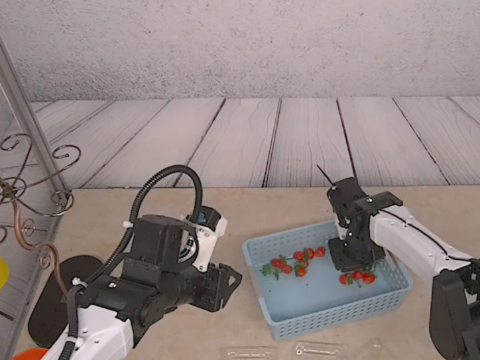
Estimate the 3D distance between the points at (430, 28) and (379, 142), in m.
0.283
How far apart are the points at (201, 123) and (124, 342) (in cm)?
67.5
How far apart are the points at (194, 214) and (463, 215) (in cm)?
75.6
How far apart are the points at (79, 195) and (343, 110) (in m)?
0.678
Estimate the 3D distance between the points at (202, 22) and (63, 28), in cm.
26.6
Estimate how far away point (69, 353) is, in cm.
50.3
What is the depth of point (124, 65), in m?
1.022
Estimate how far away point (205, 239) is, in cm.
73.9
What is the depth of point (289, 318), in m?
0.917
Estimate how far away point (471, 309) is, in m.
0.680
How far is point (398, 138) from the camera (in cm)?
116.5
